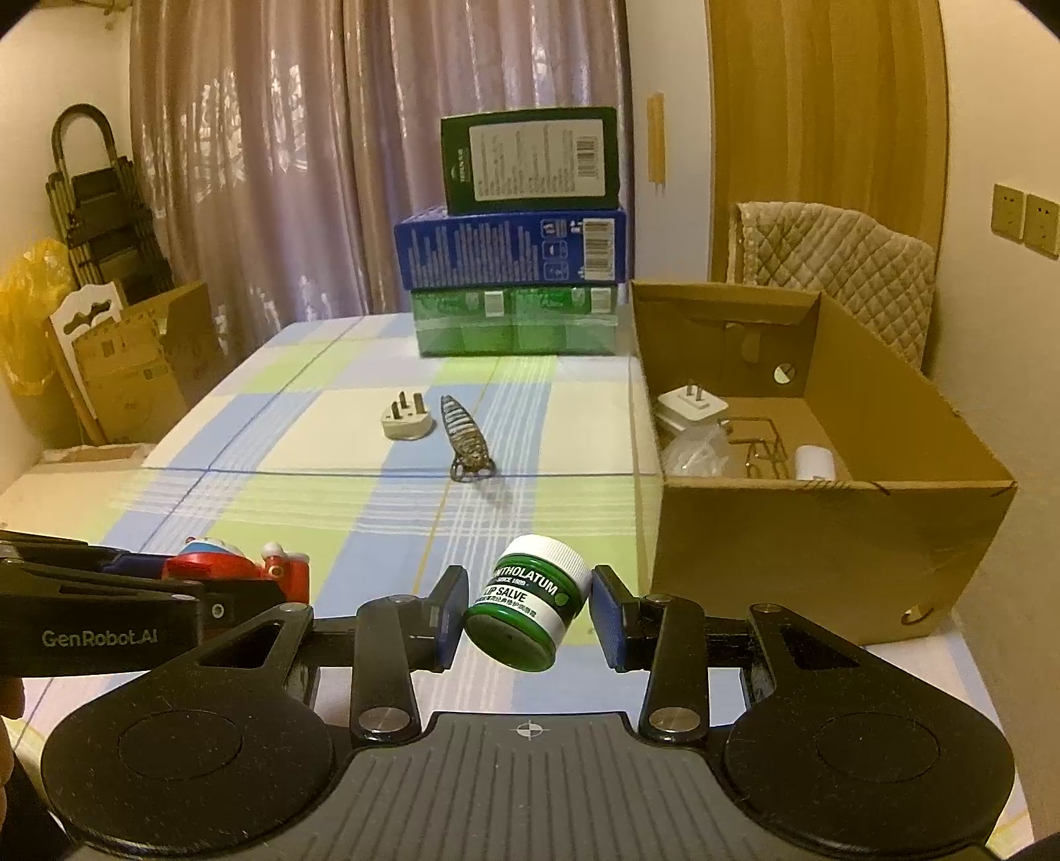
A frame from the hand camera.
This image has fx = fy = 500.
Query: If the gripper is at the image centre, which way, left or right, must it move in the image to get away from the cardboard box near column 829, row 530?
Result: Left
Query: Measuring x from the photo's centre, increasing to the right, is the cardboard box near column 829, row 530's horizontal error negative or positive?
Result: Positive
